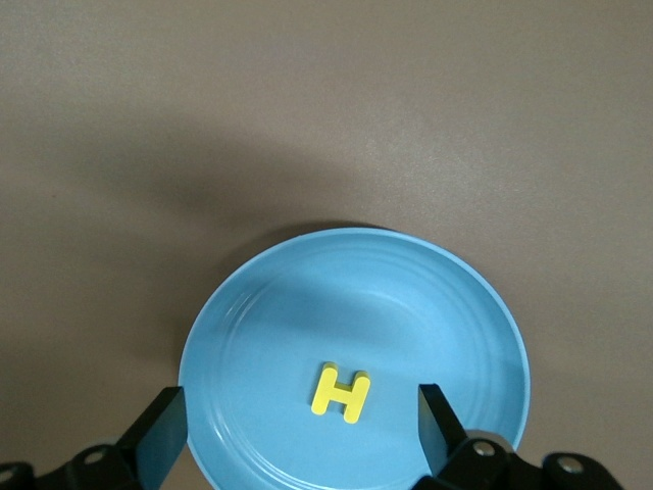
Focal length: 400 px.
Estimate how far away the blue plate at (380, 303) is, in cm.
22.0
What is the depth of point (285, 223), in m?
0.23
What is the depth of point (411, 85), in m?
0.21
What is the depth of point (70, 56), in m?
0.21
